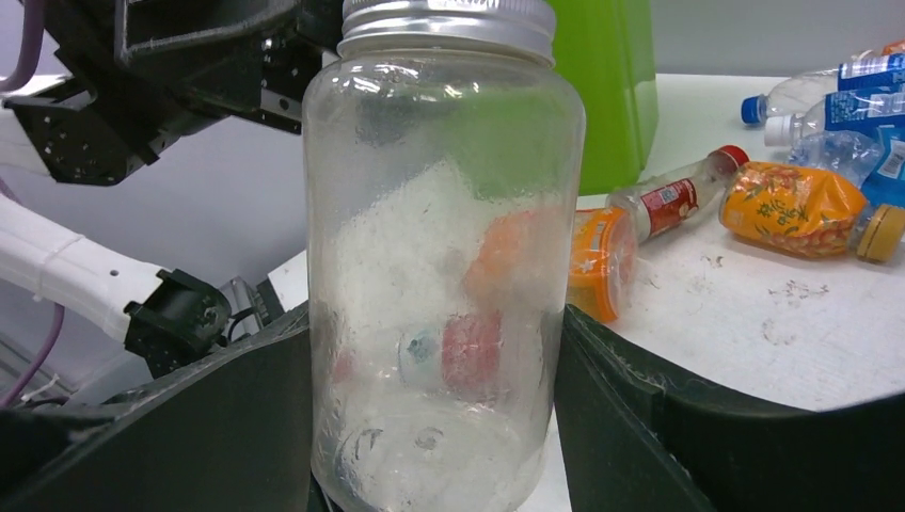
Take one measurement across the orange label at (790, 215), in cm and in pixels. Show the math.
Real size ~ 6.6 cm
Edge pixels: (780, 249), (806, 169)
Size in the image = sqrt((806 - 780)**2 + (249 - 169)**2) = 84 px
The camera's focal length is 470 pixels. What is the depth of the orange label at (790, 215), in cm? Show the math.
Distance from the camera = focal length * real size / size in the image = 470 * 6.6 / 84 = 36.9 cm
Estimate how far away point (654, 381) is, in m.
0.083
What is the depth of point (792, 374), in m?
0.309
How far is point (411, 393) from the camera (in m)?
0.105
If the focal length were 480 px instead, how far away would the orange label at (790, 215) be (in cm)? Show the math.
Distance from the camera = focal length * real size / size in the image = 480 * 6.6 / 84 = 37.7 cm
